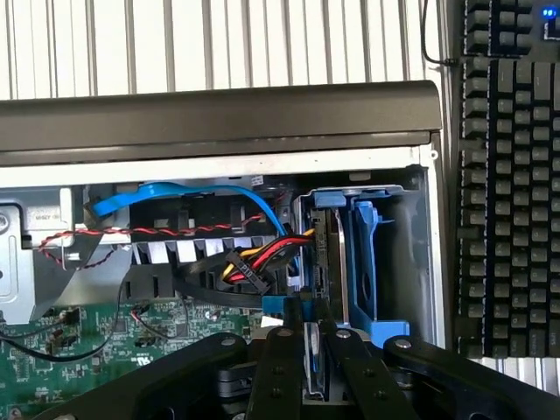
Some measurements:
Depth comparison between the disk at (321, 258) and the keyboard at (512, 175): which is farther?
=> The keyboard
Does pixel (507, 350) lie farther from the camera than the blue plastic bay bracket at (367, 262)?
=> Yes
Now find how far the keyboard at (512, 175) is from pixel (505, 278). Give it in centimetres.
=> 9.8 centimetres
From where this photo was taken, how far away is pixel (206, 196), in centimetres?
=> 24.5 centimetres
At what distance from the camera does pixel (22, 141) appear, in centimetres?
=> 17.7 centimetres
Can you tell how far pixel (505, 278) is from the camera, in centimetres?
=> 32.2 centimetres
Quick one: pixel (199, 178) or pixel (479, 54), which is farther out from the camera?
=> Pixel (479, 54)
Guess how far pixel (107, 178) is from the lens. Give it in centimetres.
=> 17.8 centimetres
